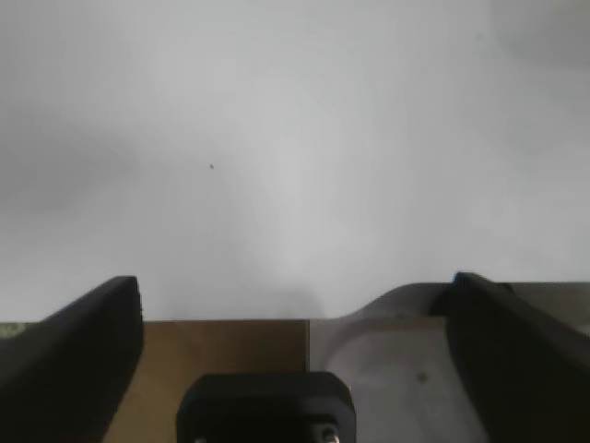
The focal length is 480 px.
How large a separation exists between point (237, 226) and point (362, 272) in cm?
8.2

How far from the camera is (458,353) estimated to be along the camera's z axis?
0.119 meters

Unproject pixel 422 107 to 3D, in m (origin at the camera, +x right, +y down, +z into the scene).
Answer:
(0.073, -0.061, 0.286)

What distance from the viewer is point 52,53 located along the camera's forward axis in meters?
0.271

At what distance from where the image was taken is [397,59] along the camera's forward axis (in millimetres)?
283

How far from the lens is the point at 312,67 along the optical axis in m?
0.280

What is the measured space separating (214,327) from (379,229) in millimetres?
121

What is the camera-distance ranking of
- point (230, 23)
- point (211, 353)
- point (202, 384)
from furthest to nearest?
point (211, 353), point (230, 23), point (202, 384)

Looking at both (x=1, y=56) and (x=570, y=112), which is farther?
(x=570, y=112)

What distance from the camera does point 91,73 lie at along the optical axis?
0.273 meters

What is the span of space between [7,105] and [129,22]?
84 millimetres

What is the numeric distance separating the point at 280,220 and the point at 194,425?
12.0 centimetres

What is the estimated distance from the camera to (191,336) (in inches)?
11.89

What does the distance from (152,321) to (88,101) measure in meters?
0.136

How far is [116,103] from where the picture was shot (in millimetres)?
275

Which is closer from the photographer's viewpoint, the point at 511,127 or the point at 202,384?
the point at 202,384

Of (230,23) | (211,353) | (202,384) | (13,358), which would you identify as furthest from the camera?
(211,353)

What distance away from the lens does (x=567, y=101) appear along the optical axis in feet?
0.964

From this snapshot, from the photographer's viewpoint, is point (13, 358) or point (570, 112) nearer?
point (13, 358)

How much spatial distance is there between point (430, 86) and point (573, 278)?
6.08 inches

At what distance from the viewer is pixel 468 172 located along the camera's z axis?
0.958 ft

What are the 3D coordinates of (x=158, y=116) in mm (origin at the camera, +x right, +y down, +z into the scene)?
(-83, -54, 277)

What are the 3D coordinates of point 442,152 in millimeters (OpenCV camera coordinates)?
(86, -34, 290)
